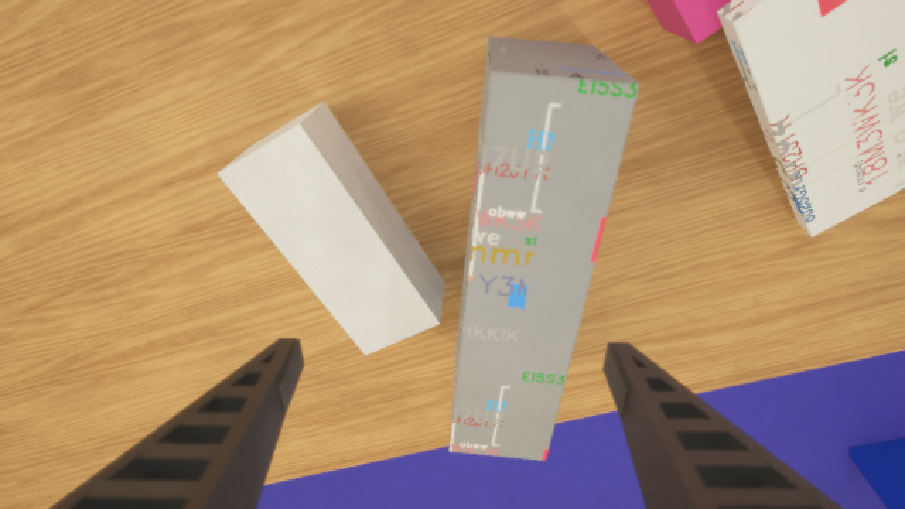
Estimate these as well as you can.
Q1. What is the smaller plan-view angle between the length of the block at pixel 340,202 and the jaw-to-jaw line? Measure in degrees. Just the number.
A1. 60

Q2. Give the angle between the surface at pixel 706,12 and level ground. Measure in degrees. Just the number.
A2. 0

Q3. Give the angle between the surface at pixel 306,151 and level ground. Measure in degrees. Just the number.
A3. 1

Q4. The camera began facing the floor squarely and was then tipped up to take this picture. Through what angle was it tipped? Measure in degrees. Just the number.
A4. 30

